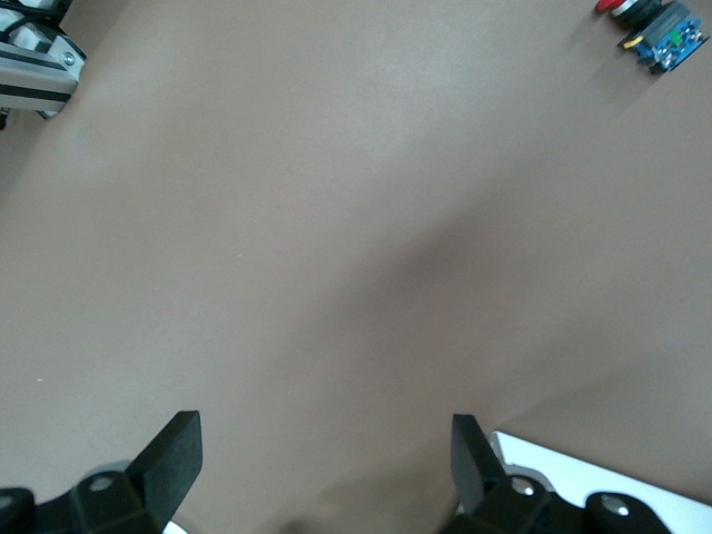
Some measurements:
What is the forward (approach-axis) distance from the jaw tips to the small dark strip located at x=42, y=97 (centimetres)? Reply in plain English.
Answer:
27.0 cm in the pointing direction.
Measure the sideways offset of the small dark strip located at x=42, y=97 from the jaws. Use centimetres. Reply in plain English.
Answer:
28.8 cm to the left, roughly.
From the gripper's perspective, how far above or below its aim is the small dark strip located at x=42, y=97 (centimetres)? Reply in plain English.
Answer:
19.4 cm up in the wrist view.
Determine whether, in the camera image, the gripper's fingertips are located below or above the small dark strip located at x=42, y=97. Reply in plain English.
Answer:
In the camera image, the gripper's fingertips are below the small dark strip located at x=42, y=97.
